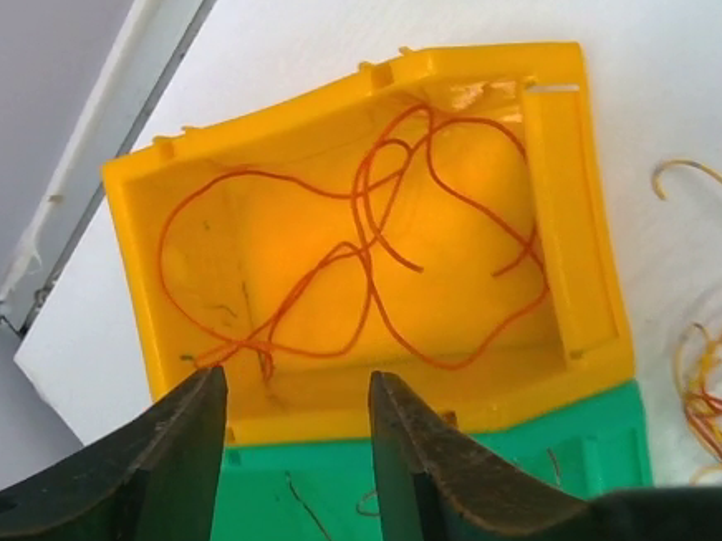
**Question:** Between point (588, 48) and point (383, 454), what's closest to the camera?
**Answer:** point (383, 454)

**Question:** does point (317, 57) exceed 13cm in distance from the camera
**Answer:** yes

**Question:** What's the straight distance from point (317, 57) over to point (588, 48) in cm?
**Answer:** 11.5cm

